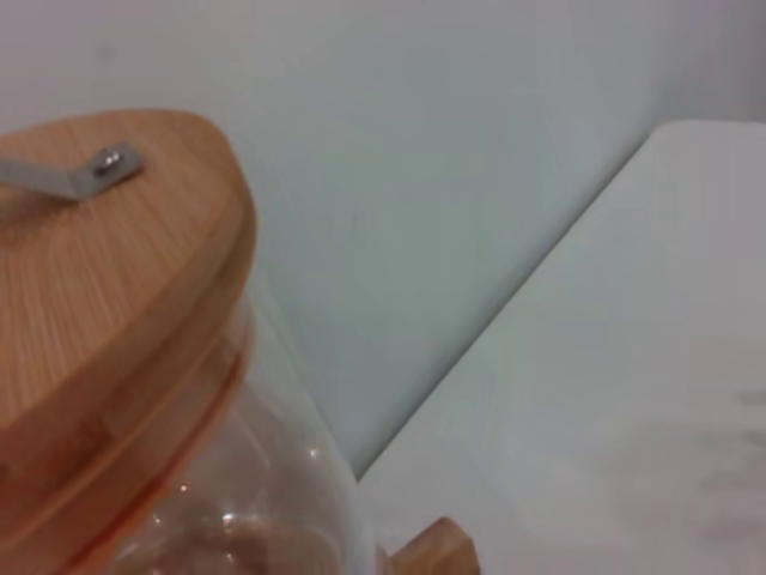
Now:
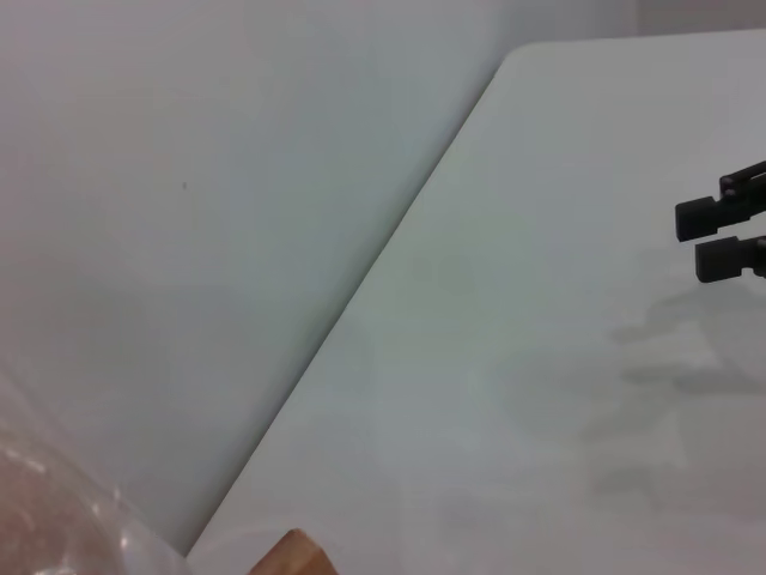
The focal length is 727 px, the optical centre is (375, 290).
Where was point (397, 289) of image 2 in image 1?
[531, 337]
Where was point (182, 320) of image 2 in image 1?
[340, 335]
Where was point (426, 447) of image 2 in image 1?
[548, 487]
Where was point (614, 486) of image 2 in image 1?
[734, 552]
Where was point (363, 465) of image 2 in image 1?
[484, 494]
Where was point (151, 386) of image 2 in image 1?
[307, 389]
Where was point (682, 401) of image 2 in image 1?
out of view
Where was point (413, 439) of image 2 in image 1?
[535, 477]
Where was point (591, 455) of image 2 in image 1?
[714, 519]
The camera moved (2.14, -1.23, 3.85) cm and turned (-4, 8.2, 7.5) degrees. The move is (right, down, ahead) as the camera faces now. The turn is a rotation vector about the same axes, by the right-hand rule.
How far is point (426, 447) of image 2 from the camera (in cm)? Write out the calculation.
Match in image 1: (548, 487)
Lens distortion: small
With the camera's turn undone = (548, 487) rotated by (4, -8.2, -7.5) degrees = (459, 413)
Shift in y = 413 − 447 = -34 px
Pixels from centre = 413 − 290 = 123 px
Depth = (focal length × move down − pixels from centre × move ahead) / shift = (727 × (-1.23) − 123 × 3.85) / (-34) = (-894.21 − 473.55) / (-34) = -1367.76 / (-34) = 40.2 cm
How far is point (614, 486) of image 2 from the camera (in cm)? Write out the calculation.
Match in image 1: (734, 552)
Lens distortion: small
With the camera's turn undone = (734, 552) rotated by (4, -8.2, -7.5) degrees = (632, 444)
Shift in y = 444 − 486 = -42 px
Pixels from centre = 444 − 290 = 154 px
Depth = (focal length × move down − pixels from centre × move ahead) / shift = (727 × (-1.23) − 154 × 3.85) / (-42) = (-894.21 − 592.9) / (-42) = -1487.11 / (-42) = 35.4 cm
